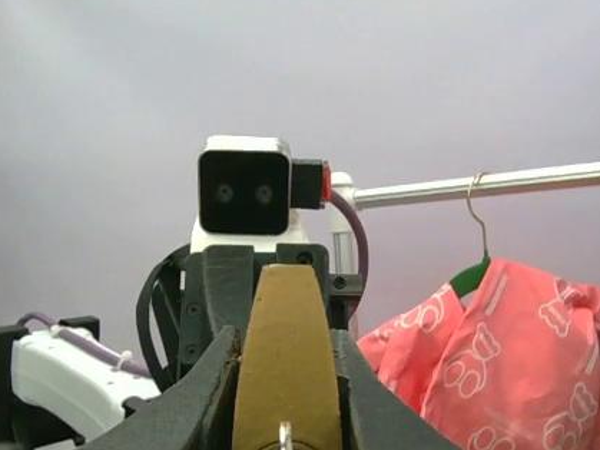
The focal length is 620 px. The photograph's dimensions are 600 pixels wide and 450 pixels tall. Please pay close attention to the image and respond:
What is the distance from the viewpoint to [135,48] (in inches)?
32.13

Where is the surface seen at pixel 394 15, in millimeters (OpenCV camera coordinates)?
(121, -267, 801)

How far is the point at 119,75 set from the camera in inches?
32.12

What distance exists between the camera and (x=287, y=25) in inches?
31.78

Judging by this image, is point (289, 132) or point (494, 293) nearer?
point (494, 293)

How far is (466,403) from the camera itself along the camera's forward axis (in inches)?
20.90

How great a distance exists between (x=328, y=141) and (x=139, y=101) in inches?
9.83

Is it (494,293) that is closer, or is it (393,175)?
(494,293)

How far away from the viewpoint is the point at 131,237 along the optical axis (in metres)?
0.81

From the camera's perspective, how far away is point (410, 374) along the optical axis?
542 millimetres

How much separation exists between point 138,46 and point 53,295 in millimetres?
342

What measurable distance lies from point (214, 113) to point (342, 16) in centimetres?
20.7

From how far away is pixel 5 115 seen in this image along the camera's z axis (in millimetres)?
823

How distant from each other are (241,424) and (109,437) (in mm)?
20

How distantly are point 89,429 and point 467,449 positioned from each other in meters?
0.32

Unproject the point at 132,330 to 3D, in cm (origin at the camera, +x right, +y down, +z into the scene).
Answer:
(-21.9, 13.9, 80.7)

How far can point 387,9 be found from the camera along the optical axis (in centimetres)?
80.2

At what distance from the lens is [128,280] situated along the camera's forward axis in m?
0.81

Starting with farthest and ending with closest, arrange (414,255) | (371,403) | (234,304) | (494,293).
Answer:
(414,255) → (494,293) → (234,304) → (371,403)

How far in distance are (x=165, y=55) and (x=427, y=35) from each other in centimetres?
33.7

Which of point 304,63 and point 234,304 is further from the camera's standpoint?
point 304,63

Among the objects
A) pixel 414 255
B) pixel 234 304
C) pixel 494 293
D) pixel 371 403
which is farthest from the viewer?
pixel 414 255

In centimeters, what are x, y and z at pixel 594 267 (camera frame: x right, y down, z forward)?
(37.7, 5.4, 77.2)
